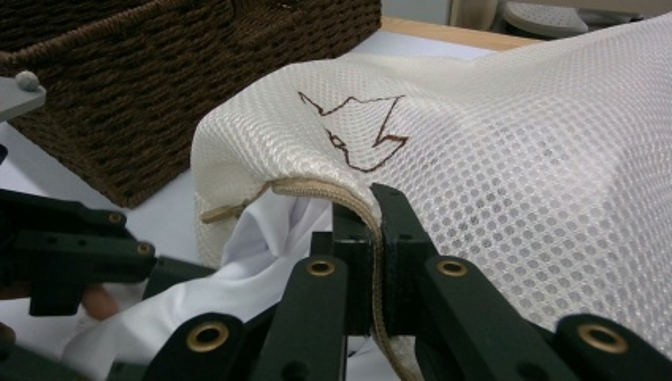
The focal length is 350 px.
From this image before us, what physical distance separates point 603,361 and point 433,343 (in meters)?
0.027

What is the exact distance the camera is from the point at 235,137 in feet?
0.365

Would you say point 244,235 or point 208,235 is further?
point 208,235

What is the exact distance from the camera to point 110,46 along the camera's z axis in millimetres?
212

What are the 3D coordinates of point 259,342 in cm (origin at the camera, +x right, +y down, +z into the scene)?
(-1.3, 2.7, 6.0)

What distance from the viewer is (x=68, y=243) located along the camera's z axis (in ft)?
0.462

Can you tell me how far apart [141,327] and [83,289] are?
4.0 centimetres

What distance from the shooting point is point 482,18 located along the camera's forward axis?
1.526 m

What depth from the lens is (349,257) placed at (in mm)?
77

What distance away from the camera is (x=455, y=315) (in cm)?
5.5

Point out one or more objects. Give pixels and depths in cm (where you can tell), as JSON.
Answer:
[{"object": "white garment", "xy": [270, 238], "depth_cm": 12.9}, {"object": "mesh", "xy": [538, 159]}]

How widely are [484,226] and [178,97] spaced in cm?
24.0

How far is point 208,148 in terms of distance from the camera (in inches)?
5.21

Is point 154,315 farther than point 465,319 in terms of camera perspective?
Yes

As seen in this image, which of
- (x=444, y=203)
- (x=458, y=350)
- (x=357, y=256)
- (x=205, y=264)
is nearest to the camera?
(x=458, y=350)

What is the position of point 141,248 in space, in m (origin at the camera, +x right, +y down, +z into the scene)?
(-0.089, 0.027, 0.157)

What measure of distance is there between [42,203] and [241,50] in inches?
7.60

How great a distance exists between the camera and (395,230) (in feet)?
0.264
